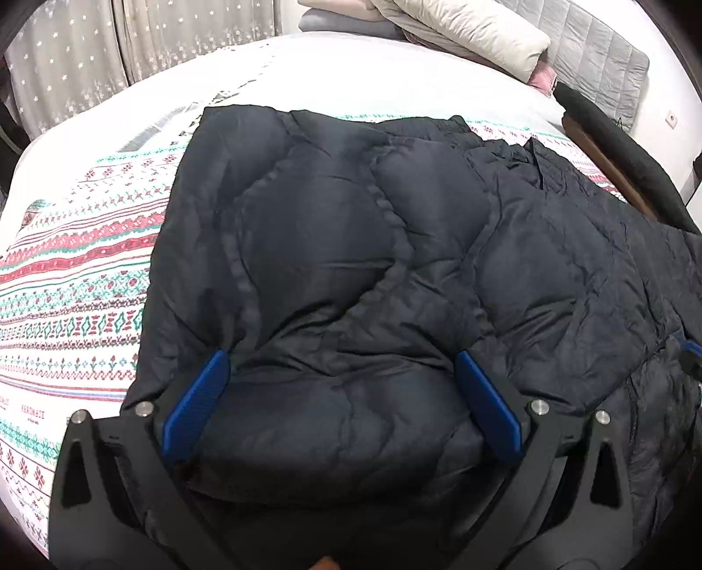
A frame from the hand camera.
**Question:** depth of point column 260, row 289
Options: 5.1 centimeters | 10.9 centimeters
**Answer:** 10.9 centimeters

**Question:** Between point column 316, row 376 and point column 498, row 88, how much farther out is the latter?
Options: 56.3 centimeters | 27.6 centimeters | 39.4 centimeters | 19.3 centimeters
**Answer:** 39.4 centimeters

**Question:** Need depth of point column 356, row 343 from the camera.
Options: 6.4 centimeters | 10.3 centimeters
**Answer:** 10.3 centimeters

**Question:** If you measured from the camera, would point column 476, row 242 or point column 554, row 143 be closer?
Options: point column 554, row 143 | point column 476, row 242
**Answer:** point column 476, row 242

**Question:** Estimate the true distance between point column 260, row 289 and point column 498, row 88.
Options: 10.8 centimeters | 40.4 centimeters | 20.9 centimeters | 78.3 centimeters
**Answer:** 78.3 centimeters

